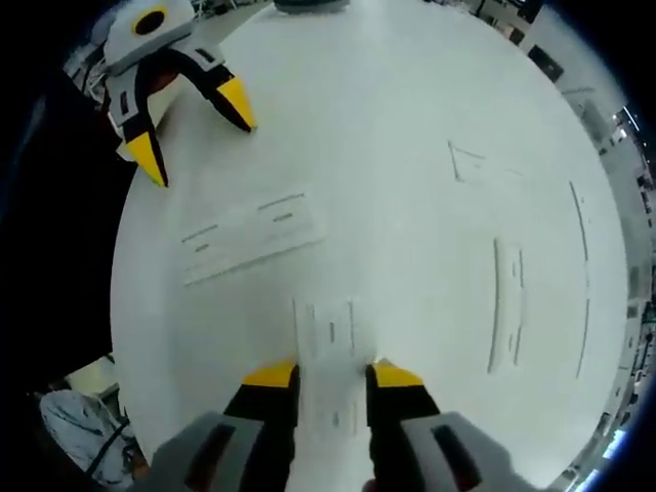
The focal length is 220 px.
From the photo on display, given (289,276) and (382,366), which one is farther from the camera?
(289,276)

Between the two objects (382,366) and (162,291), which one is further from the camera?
(162,291)

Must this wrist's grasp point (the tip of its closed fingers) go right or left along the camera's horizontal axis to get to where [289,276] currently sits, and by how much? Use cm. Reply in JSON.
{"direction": "left", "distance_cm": 3.6}

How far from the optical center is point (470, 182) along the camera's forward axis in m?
0.14

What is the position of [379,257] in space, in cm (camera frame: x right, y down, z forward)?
(3.0, -0.1, 13.1)

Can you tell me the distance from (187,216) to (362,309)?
14.0 centimetres

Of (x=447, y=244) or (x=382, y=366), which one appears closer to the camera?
(x=382, y=366)

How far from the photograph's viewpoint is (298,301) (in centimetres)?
12.6

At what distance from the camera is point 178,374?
0.378 ft

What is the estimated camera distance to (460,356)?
0.12 m

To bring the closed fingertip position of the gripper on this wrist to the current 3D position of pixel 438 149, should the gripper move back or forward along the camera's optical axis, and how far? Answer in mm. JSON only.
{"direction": "forward", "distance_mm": 19}

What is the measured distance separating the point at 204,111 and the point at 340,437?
0.30 m

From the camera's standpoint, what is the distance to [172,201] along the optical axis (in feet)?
0.45

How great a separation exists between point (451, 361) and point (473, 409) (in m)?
0.06

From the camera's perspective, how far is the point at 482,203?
0.14 metres

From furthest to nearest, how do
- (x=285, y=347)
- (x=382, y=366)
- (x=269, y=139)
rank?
(x=269, y=139)
(x=285, y=347)
(x=382, y=366)

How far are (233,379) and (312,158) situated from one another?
6.36 inches

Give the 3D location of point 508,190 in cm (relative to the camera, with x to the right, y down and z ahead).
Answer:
(16.6, -6.5, 14.3)

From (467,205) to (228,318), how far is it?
188 mm

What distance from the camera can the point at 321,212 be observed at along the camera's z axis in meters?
0.14

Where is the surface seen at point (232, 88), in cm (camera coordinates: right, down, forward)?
(-7.4, -13.0, 11.3)

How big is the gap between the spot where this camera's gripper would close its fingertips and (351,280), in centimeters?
4.3

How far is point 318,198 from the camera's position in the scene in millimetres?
137

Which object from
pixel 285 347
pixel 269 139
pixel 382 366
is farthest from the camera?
pixel 269 139

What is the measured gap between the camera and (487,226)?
0.14 metres

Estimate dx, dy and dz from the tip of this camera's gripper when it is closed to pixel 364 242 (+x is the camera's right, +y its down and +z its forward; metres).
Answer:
(0.010, -0.066, 0.005)

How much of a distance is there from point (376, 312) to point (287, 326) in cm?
5.4
